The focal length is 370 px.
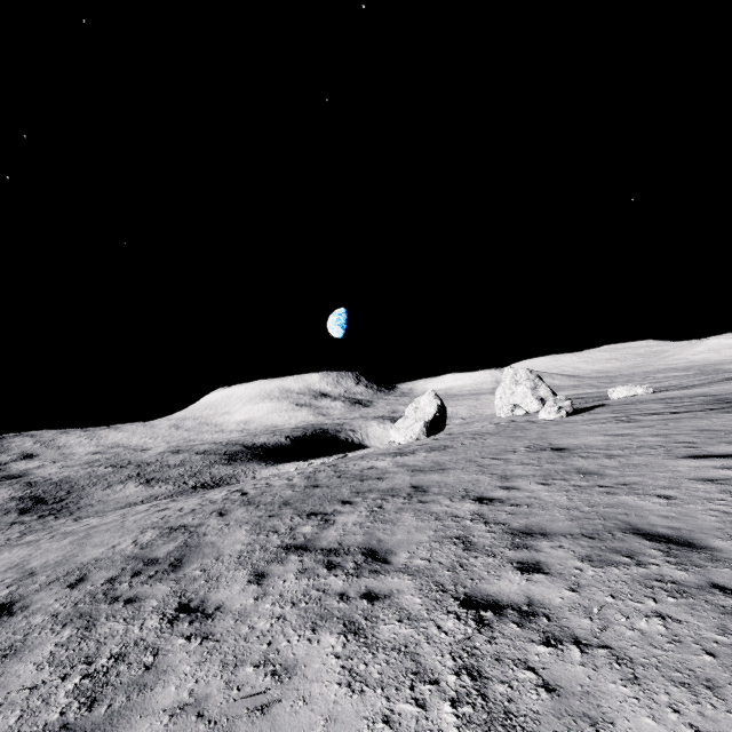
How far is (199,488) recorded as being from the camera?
68562 mm

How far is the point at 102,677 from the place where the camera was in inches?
159

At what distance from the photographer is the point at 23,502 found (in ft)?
226

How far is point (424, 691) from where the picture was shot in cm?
308

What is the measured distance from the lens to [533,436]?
1605 cm

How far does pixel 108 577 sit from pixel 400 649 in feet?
21.7

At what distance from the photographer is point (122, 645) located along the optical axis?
4.62 meters

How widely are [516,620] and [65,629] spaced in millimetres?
6200

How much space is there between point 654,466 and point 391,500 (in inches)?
241

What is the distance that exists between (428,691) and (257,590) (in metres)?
3.29

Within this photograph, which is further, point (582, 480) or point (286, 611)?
point (582, 480)

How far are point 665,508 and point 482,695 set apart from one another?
4.96m

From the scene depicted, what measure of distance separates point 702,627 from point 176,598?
21.4 feet

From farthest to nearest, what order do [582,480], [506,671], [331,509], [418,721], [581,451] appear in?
[581,451] → [331,509] → [582,480] → [506,671] → [418,721]

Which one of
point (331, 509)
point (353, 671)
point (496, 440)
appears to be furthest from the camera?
point (496, 440)

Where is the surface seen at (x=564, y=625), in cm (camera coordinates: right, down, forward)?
(192, 251, 354)

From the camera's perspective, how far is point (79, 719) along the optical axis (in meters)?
3.47

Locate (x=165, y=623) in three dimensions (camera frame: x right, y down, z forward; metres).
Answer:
(-2.73, 3.50, 4.97)

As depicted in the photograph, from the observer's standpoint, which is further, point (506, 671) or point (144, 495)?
point (144, 495)

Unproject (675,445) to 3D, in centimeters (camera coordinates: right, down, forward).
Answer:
(847, 218, 1002)

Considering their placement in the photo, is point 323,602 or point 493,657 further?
point 323,602

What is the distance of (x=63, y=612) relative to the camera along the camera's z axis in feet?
19.3

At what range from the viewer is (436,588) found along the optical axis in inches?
182
